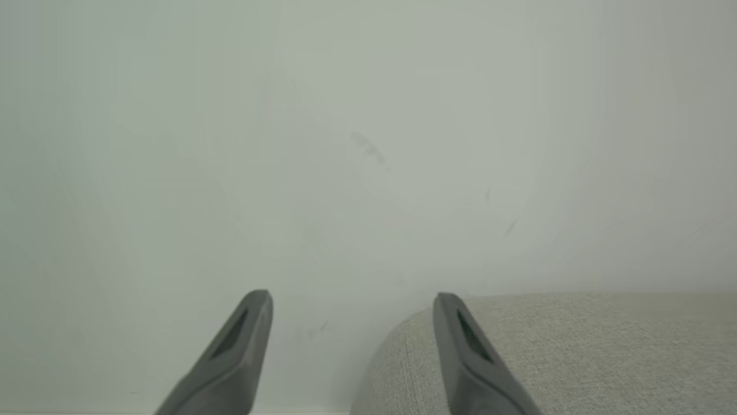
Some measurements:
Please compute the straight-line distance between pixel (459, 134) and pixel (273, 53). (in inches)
7.6 inches

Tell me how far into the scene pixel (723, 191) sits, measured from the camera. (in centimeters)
46.9 centimeters

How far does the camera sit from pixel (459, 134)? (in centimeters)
43.5 centimeters

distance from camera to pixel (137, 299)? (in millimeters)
464 millimeters

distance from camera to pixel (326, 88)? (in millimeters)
413 millimeters

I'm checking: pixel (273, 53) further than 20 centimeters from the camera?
yes

